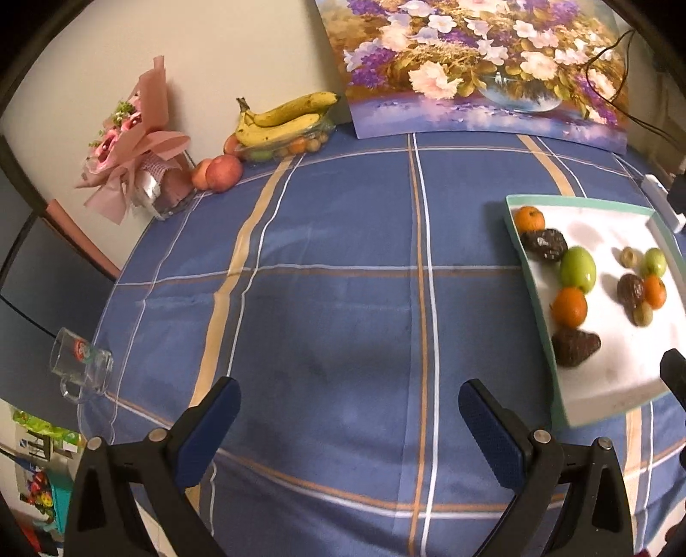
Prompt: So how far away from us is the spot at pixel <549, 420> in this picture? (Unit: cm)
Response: 14.5

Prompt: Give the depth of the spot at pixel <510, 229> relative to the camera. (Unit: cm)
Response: 22.0

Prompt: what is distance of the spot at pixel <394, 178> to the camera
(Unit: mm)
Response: 315

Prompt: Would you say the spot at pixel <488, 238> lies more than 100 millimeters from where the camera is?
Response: yes

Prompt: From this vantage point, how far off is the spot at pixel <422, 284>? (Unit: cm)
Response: 23.5

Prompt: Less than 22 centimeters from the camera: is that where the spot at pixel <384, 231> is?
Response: no

